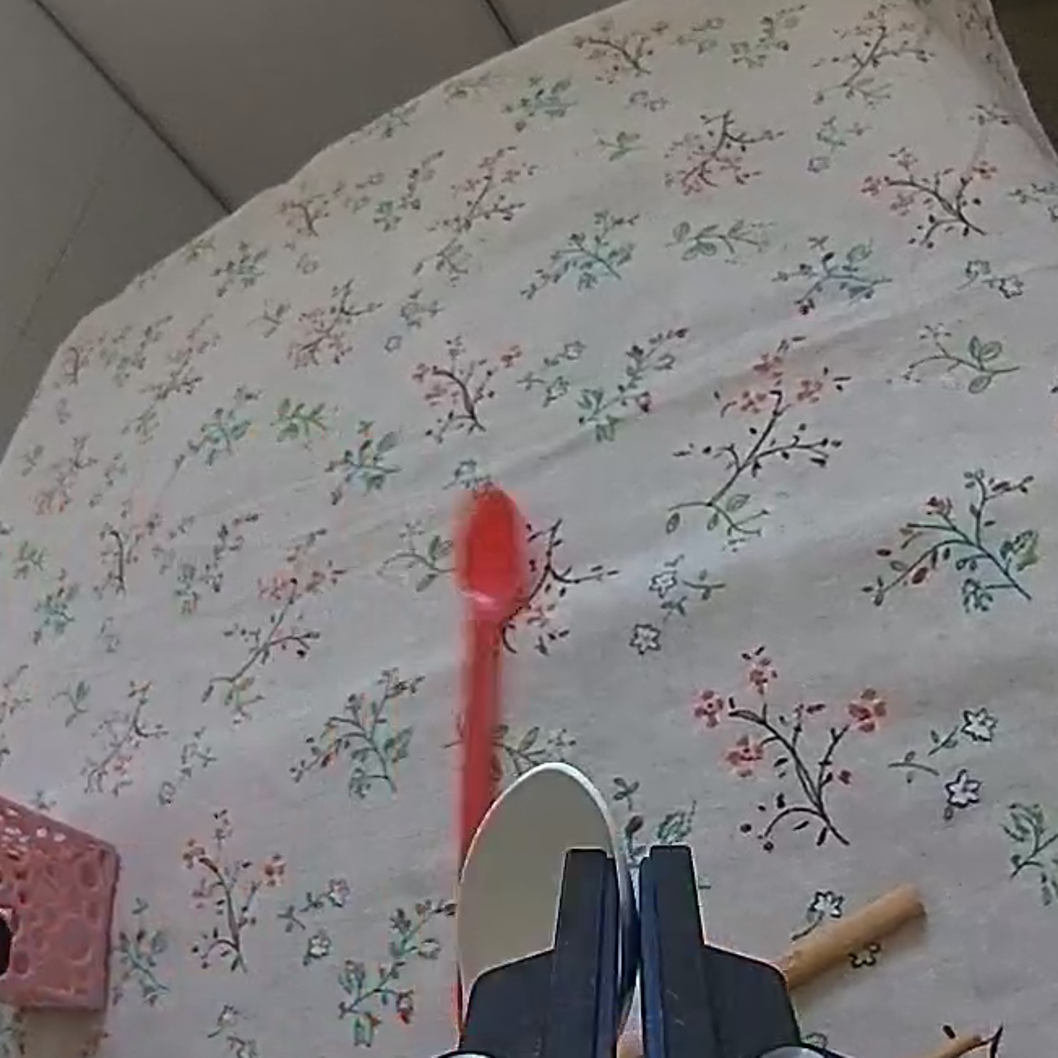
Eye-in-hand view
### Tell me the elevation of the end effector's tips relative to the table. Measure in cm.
12.8 cm.

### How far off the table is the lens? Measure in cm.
24.9 cm.

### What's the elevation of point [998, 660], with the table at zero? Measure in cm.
0.0 cm.

